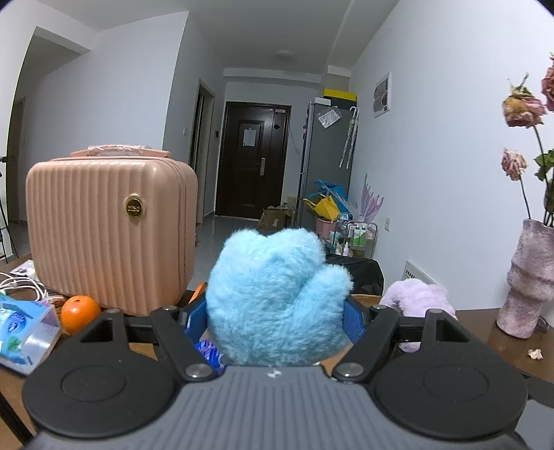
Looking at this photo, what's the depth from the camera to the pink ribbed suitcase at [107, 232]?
1.0 ft
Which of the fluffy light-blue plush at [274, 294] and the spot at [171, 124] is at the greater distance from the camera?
the spot at [171, 124]
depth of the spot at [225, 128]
14.4 ft
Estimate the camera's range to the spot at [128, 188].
0.9 ft
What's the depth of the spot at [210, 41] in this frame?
9.2 ft
